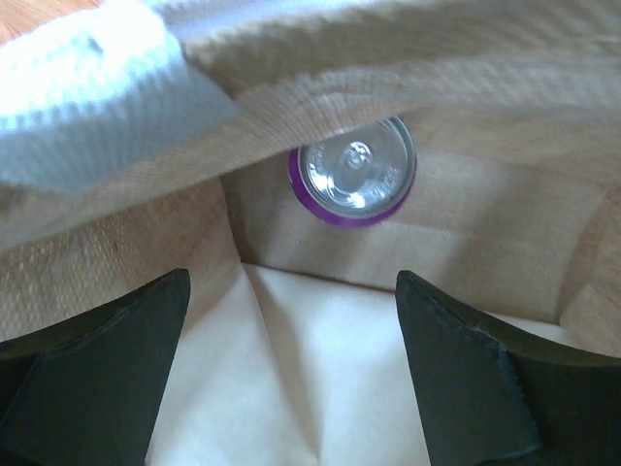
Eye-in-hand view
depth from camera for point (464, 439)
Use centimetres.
It's roughly 8.6 centimetres from the lens.
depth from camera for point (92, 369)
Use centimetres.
It's roughly 8.4 centimetres from the lens.
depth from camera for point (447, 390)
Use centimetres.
It's roughly 9.7 centimetres from the lens.
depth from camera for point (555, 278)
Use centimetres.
It's roughly 29.6 centimetres from the lens.
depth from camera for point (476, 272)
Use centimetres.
It's roughly 29.3 centimetres from the lens.
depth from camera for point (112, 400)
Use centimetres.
It's roughly 9.3 centimetres from the lens.
